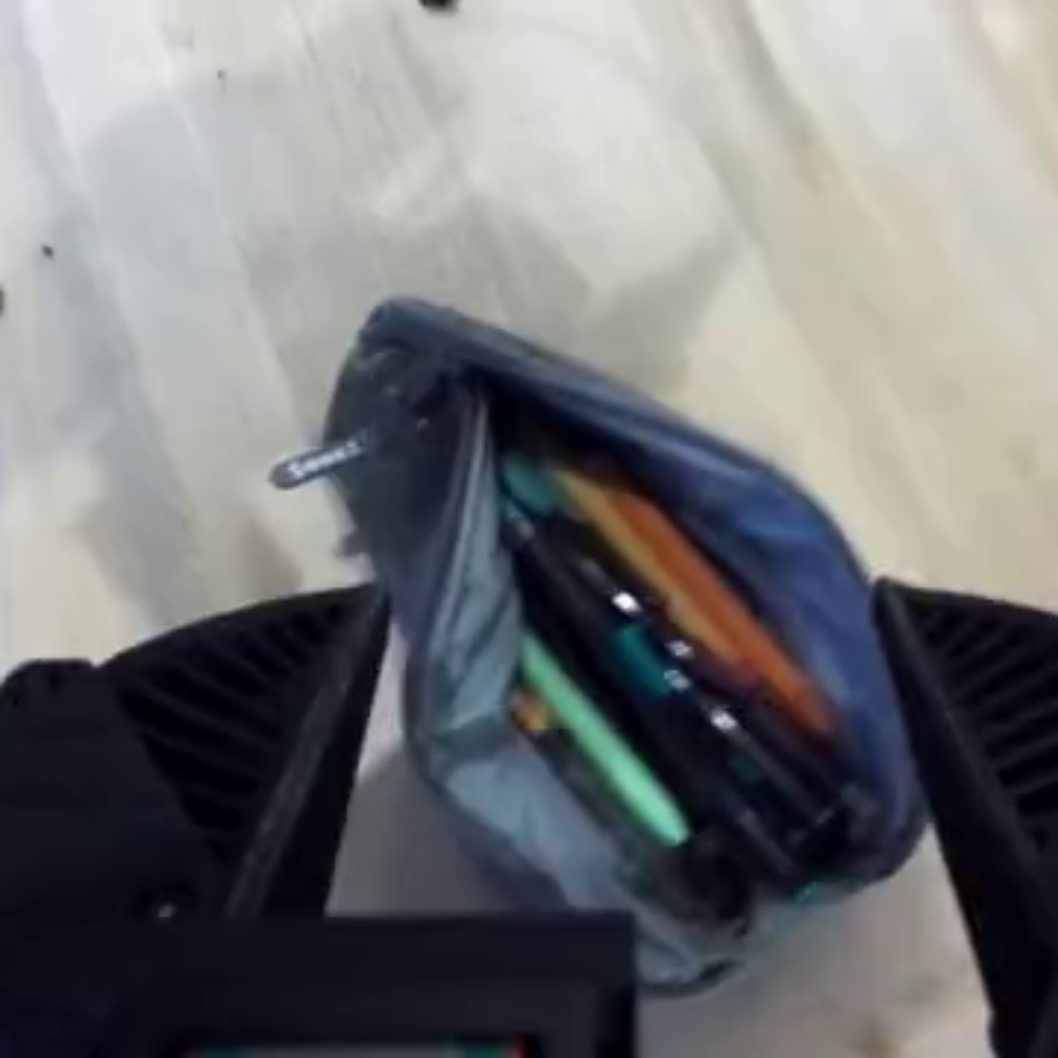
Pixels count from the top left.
How long does the bag at 439,368 measure from end to end (inches)?
Answer: I'd put the bag at 439,368 at 8.3 in.
Find the distance between the green pen at 636,783 and the camera. (in inches)
Answer: Depth: 12.5 in.
To pick up the bag at 439,368, how wide is it across (inches)?
Answer: Around 4.8 in across.
Estimate the distance between the camera and the bag at 439,368. (in inches)
Answer: Roughly 12.2 in.
